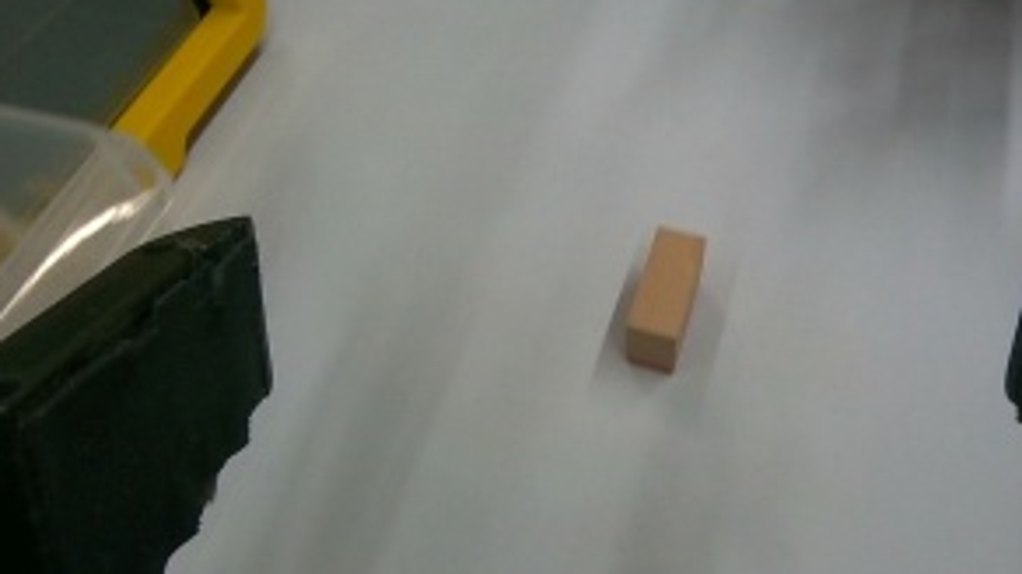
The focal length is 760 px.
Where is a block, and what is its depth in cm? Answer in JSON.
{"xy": [666, 295], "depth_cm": 21.7}
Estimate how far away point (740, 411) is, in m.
0.221
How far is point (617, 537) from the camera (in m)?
0.204
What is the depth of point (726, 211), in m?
0.262
